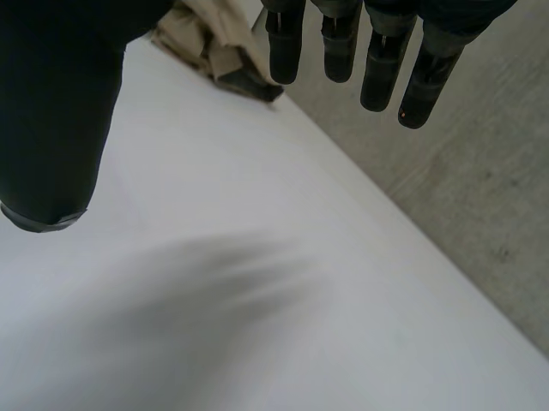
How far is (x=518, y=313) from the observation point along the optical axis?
557 mm

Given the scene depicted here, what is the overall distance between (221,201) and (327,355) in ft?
0.554

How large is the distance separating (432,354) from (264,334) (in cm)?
21.2

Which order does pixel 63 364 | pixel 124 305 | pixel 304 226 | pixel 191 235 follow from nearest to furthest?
pixel 63 364
pixel 124 305
pixel 191 235
pixel 304 226

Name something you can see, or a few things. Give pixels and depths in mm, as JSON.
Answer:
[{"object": "beige garment", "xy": [215, 44], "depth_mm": 530}]

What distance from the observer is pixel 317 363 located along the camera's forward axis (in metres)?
0.254

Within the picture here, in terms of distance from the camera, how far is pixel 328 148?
2.290 feet

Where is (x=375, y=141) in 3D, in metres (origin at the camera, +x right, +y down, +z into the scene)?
(0.217, -0.128, 0.705)

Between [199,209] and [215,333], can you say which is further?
[199,209]

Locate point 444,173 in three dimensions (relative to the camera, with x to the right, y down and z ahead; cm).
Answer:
(32.0, -5.4, 62.2)

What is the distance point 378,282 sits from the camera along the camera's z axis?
1.304 feet

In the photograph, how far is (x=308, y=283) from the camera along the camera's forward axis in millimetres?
317

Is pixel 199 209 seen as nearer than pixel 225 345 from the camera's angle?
No

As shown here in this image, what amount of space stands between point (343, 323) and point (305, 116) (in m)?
0.582

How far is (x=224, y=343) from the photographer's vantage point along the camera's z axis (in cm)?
22.1

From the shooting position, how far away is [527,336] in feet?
1.806

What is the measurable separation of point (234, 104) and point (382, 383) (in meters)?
0.450

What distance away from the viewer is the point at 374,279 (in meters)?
0.395
